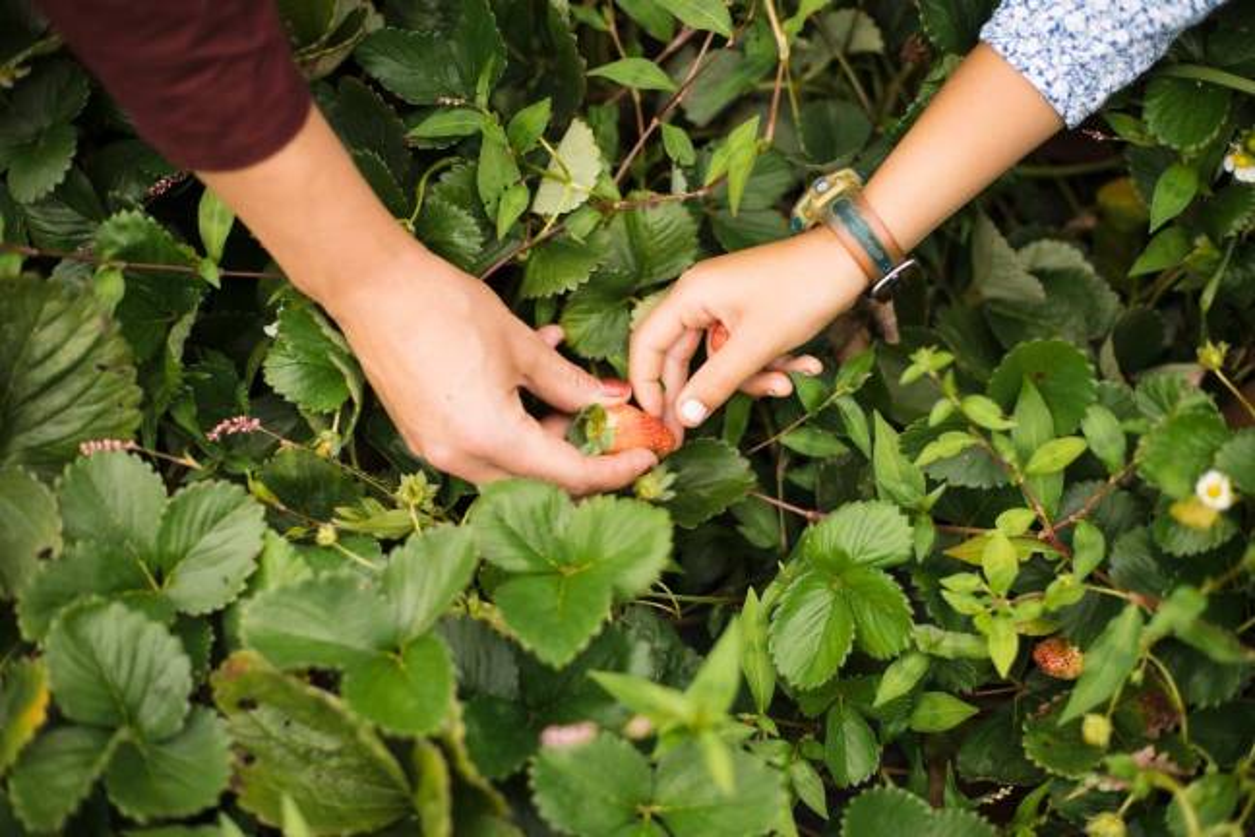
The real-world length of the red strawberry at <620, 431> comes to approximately 0.04 m.
